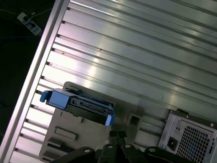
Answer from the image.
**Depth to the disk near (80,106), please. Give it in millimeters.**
The depth of the disk near (80,106) is 213 millimeters.

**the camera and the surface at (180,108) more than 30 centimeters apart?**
yes

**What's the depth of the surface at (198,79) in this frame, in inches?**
From the viewpoint of this photo, the surface at (198,79) is 14.7 inches away.

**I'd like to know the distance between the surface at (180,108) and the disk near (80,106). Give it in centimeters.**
Taking depth into account, the surface at (180,108) and the disk near (80,106) are 28.2 centimeters apart.

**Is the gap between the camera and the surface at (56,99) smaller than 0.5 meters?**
yes

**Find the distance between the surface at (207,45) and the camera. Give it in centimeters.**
The surface at (207,45) appears at a camera distance of 38.0 centimeters.

